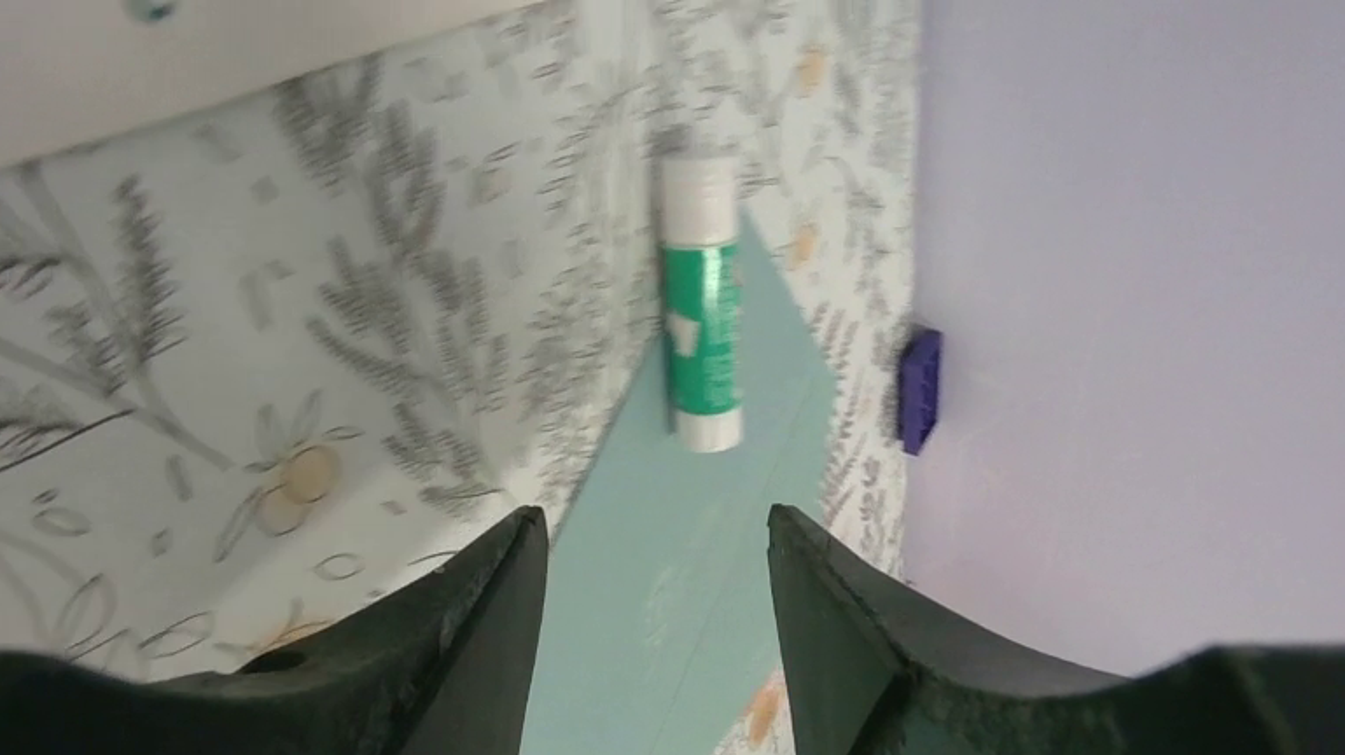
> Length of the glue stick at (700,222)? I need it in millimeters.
Approximately 82 mm.
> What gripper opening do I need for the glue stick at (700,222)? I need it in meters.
Approximately 0.019 m.
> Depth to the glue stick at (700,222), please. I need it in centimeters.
Approximately 19.5 cm.
